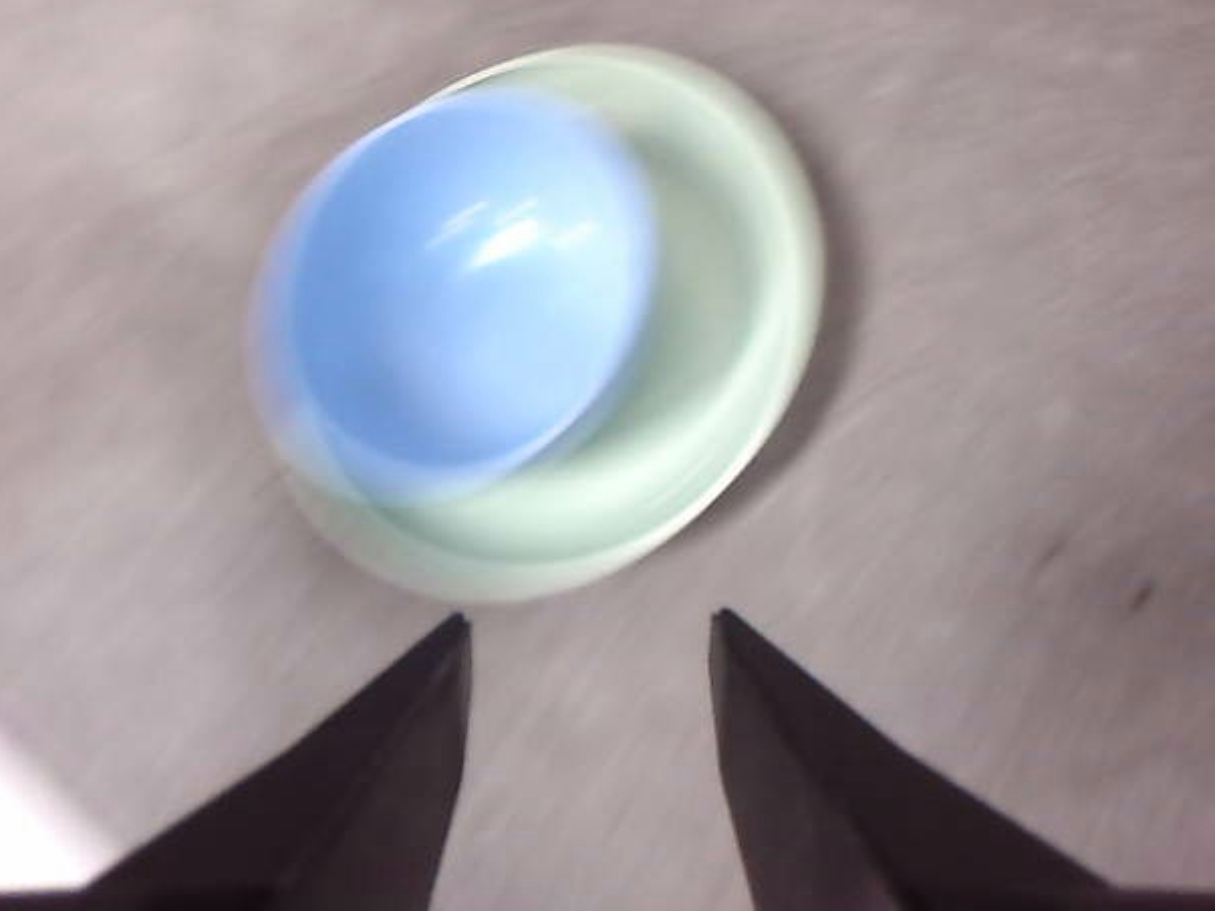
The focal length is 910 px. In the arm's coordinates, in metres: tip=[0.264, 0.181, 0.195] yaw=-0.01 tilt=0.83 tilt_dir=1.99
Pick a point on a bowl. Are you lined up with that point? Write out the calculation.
Bowl: at (460, 285)
Where the gripper would land if lowered straight down: (820, 718)
Gap right in the image ≈ -0.116 m
Gap up in the image ≈ 0.154 m
Image right, in the arm's axes = (cos(yaw), sin(yaw)) = (cos(-0.01), sin(-0.01)) = (1.000, -0.010)
Image up, in the arm's axes = (-sin(yaw), cos(yaw)) = (0.010, 1.000)
Move = gap right × image right + gap up × image up = -0.116 × (1.000, -0.010) + 0.154 × (0.010, 1.000) = (-0.114, 0.155) m
Goal = tip + move = (0.264, 0.181) + (-0.114, 0.155) = (0.150, 0.336) m
Length of the move = √((-0.114)² + 0.155²) = 0.192 m
Lined up (within 0.02 m)? 0.192 ≥ 0.02, so no
